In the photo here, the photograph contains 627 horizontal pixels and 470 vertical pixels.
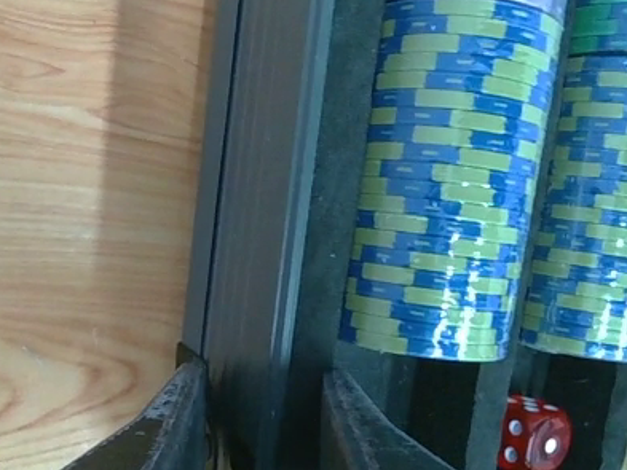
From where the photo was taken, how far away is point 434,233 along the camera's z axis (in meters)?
0.130

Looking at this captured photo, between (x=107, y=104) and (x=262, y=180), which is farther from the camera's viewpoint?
(x=107, y=104)

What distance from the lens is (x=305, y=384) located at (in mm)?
131

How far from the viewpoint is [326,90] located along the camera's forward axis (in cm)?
12.8

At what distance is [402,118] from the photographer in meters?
0.131

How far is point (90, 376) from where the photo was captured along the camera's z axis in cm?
16.0

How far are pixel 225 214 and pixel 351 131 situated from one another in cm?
3.3

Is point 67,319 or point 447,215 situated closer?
point 447,215

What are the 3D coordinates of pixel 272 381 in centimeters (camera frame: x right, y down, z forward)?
(-0.8, 2.7, 12.6)

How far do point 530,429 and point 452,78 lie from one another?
9.9 cm

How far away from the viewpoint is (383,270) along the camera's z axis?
5.20 inches

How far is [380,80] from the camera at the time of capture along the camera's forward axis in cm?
13.4

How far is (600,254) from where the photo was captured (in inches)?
6.17

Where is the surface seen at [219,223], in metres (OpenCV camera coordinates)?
(-0.020, -0.002, 0.148)

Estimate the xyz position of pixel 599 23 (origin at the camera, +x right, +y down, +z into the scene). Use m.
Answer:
(0.062, -0.046, 0.158)

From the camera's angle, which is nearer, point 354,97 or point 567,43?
point 354,97

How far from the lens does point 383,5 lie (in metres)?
0.133

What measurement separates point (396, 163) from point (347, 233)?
0.052ft

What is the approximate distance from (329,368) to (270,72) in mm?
58

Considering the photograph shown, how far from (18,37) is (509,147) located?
0.103m

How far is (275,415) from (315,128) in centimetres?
5.3
